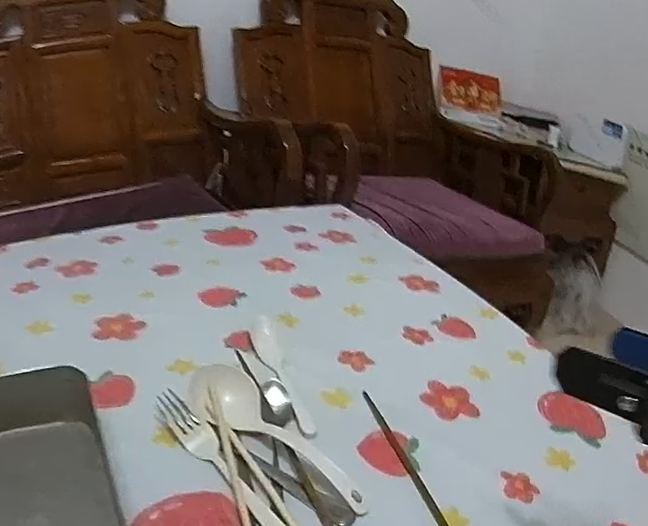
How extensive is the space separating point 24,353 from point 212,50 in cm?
125.4

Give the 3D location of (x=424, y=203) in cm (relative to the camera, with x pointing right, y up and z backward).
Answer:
(27.2, 16.5, -137.9)

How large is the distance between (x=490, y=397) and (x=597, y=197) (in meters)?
1.48

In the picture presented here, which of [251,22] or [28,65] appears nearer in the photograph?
[28,65]

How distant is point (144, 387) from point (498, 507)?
30.9cm

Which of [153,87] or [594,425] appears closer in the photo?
[594,425]

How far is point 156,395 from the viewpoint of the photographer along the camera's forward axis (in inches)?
16.07

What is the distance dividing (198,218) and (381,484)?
0.58 m

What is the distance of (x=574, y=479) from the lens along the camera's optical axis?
1.265ft

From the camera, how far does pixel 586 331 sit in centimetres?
179.1

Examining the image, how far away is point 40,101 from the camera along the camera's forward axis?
1.21m

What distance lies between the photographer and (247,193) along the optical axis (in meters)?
1.16

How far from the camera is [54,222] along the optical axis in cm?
108.4

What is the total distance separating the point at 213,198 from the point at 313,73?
0.58m

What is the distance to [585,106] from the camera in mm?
1789

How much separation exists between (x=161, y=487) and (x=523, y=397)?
1.168 ft

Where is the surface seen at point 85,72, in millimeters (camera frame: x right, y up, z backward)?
(-599, 559, -1259)

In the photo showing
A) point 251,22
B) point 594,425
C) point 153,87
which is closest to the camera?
point 594,425

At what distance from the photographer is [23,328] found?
0.48m

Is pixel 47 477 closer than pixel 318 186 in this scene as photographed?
Yes

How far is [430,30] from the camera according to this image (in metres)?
1.74

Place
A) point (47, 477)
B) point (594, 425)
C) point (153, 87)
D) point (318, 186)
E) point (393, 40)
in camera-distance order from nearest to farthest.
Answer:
point (47, 477)
point (594, 425)
point (318, 186)
point (153, 87)
point (393, 40)

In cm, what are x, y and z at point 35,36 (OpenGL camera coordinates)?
(-71.3, 67.3, -117.5)
